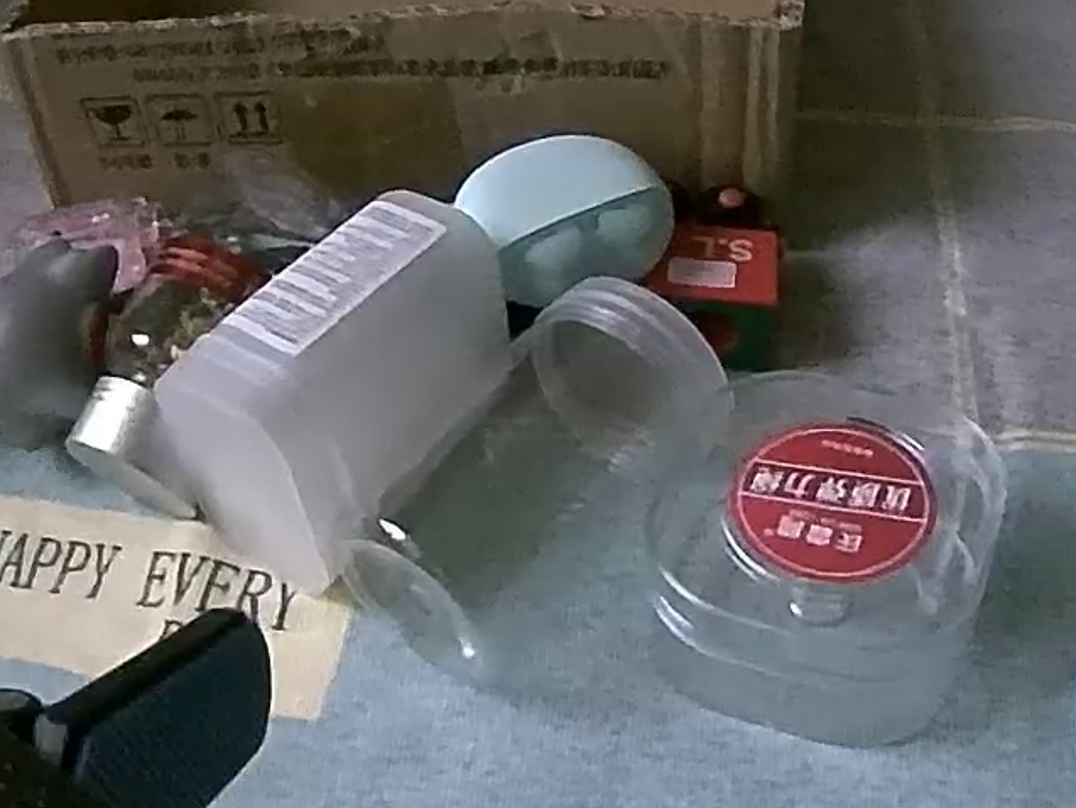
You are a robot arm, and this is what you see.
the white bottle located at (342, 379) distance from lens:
10.7 inches
